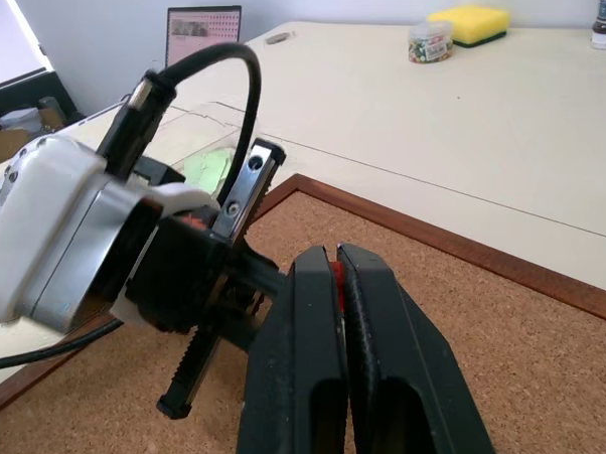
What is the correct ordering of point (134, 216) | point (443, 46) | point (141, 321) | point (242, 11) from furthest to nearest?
point (242, 11) → point (443, 46) → point (141, 321) → point (134, 216)

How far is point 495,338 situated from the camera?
0.672 feet

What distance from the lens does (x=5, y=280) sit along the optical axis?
0.303 feet

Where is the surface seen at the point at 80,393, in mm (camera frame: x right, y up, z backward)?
(-132, -98, -228)

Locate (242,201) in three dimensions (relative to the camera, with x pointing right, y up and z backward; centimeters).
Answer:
(-2.4, 1.0, -15.5)

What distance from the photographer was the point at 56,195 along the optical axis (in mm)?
94

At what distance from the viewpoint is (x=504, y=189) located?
308 millimetres

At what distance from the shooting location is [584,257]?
0.25 m

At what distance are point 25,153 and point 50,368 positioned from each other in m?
0.20

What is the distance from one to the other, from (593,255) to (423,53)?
0.38 meters

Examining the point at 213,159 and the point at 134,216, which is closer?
the point at 134,216

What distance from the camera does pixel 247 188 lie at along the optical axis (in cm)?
15.7

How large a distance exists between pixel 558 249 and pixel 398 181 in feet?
0.43

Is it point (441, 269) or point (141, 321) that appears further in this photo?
point (441, 269)

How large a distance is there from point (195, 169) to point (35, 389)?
0.25 metres

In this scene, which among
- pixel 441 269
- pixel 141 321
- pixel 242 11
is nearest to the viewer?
pixel 141 321

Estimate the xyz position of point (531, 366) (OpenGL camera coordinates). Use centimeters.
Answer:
(10.8, -6.7, -19.1)

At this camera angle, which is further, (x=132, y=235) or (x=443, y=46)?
(x=443, y=46)

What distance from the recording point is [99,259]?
0.10m

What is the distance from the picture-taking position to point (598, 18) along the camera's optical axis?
1.501 feet

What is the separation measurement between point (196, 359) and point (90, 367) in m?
0.12

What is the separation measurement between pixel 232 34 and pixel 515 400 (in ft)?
3.12

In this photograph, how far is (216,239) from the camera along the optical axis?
138 millimetres
